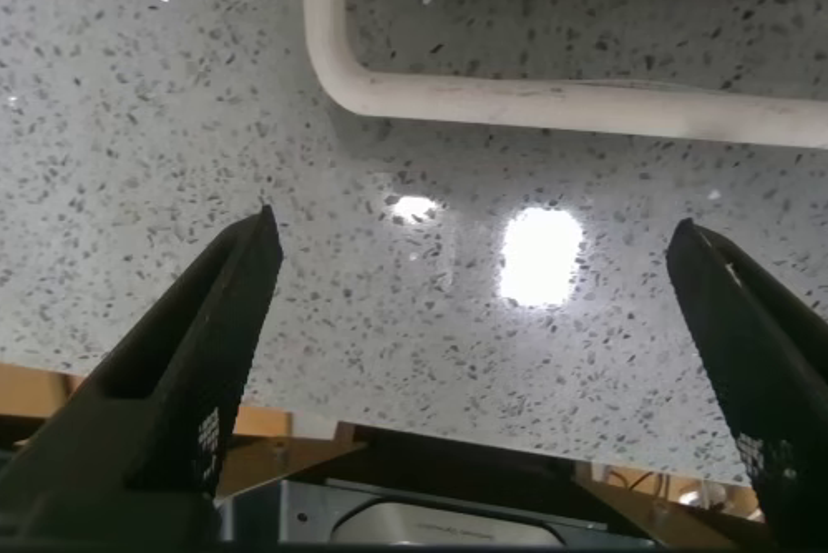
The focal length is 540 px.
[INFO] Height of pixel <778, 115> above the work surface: 0.035 m
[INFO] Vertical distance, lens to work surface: 0.167 m
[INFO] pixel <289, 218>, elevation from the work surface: 0.000 m
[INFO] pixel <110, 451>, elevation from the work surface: 0.119 m
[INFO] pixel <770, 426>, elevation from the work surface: 0.093 m
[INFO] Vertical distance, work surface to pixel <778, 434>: 0.095 m
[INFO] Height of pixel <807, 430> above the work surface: 0.100 m
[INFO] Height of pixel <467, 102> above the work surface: 0.034 m
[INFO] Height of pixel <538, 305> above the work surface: 0.000 m
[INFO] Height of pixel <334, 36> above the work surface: 0.032 m
